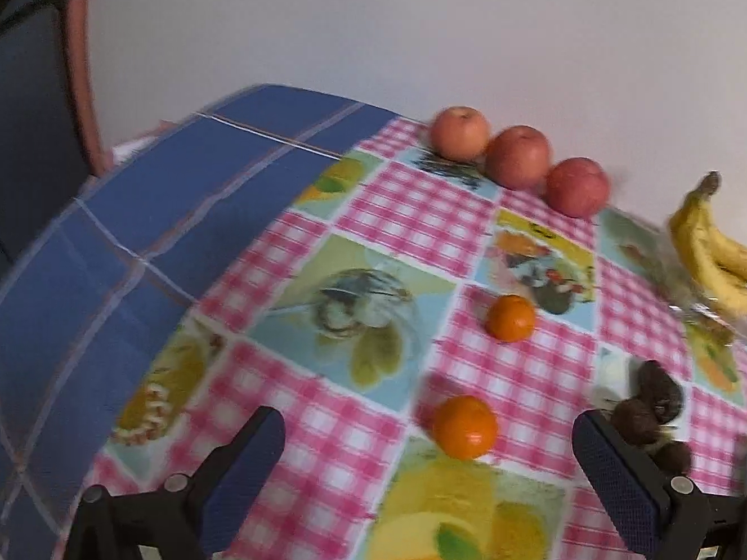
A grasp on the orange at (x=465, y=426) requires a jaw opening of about 3.5 cm.
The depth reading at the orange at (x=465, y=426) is 17.8 cm.
